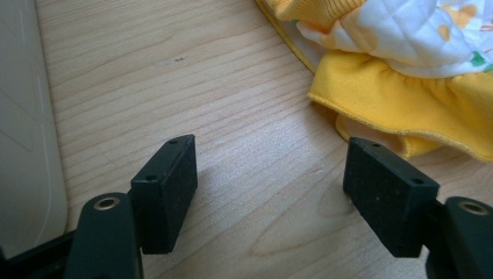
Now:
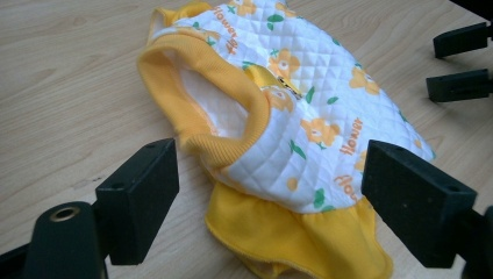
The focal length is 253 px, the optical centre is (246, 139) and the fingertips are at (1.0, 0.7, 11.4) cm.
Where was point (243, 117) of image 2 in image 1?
out of view
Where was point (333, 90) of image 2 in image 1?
out of view
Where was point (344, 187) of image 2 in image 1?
out of view
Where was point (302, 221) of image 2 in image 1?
[451, 85]
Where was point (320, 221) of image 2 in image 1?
[485, 79]
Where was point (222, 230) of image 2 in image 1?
[337, 100]
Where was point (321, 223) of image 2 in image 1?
[487, 82]
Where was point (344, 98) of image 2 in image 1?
out of view
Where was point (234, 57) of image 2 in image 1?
out of view
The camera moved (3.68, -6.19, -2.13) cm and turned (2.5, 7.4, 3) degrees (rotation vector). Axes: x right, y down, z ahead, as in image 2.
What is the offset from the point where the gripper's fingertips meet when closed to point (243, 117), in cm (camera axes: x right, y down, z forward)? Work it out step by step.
In image 1: out of view, so can't triangulate
Depth by eye ≈ 16.0 cm
Right of the camera = (x - centre x) · depth / focal length = (243 - 246) · 16.0 / 253 = -0.2 cm
Down from the camera = (y - centre y) · depth / focal length = (117 - 139) · 16.0 / 253 = -1.4 cm
Offset = (right, down, depth) - fingertips = (-0.2, -1.4, 16.0) - (1.0, 0.7, 11.4) = (-1.2, -2.1, 4.6) cm
Is that point where the fingertips would close? no
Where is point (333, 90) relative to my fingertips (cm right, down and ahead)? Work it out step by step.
In image 1: out of view, so can't triangulate
Depth by eye ≈ 18.7 cm
Right of the camera = (x - centre x) · depth / focal length = (333 - 246) · 18.7 / 253 = 6.4 cm
Down from the camera = (y - centre y) · depth / focal length = (90 - 139) · 18.7 / 253 = -3.6 cm
Offset = (right, down, depth) - fingertips = (6.4, -3.6, 18.7) - (1.0, 0.7, 11.4) = (5.4, -4.3, 7.3) cm
Is that point where the fingertips would close? no
